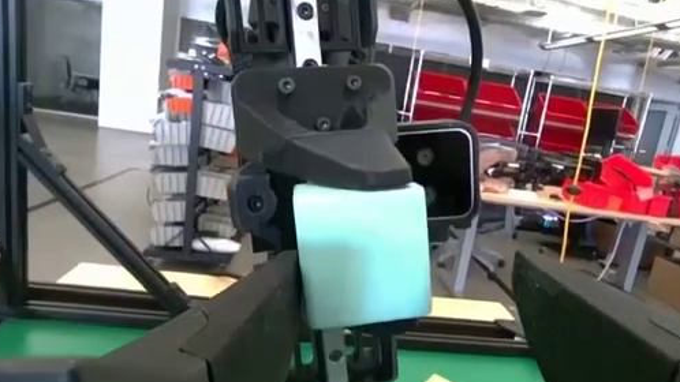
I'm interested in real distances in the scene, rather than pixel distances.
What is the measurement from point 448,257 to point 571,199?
1.105m

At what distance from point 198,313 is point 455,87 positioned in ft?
13.517

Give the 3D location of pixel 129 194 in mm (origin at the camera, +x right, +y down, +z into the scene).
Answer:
(-1659, 27, 3561)

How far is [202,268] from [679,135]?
4996 millimetres

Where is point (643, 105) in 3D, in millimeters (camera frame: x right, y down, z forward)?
(3246, -913, 4524)

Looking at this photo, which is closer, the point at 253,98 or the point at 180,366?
the point at 180,366

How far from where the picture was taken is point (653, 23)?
4223mm

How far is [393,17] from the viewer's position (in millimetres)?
4412

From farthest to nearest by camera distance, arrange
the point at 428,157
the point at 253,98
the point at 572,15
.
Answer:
the point at 572,15
the point at 428,157
the point at 253,98

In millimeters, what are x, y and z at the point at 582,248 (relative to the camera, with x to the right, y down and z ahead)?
(2128, 510, 3756)

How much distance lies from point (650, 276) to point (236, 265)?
9.785ft

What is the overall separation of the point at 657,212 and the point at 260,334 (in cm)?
286.3

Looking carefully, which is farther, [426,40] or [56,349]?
[426,40]

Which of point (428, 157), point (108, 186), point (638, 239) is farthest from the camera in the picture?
point (108, 186)

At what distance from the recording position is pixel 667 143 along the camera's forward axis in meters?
4.579

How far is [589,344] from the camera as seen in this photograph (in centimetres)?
7.3

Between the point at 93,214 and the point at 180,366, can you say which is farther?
the point at 93,214

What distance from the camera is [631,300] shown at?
7.3cm

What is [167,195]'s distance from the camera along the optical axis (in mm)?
2514

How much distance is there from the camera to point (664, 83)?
452.1cm

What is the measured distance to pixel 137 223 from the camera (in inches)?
118.97

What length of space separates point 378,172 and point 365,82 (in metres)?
0.066

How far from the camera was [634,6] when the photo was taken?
4180 mm
